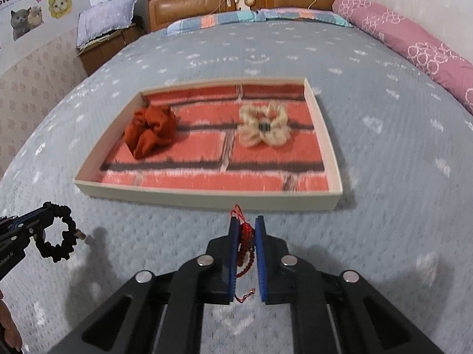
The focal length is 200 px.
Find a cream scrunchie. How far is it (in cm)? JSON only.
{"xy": [258, 128], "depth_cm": 25.1}
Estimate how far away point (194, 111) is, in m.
0.328
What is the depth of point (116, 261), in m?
0.167
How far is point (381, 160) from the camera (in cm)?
22.3
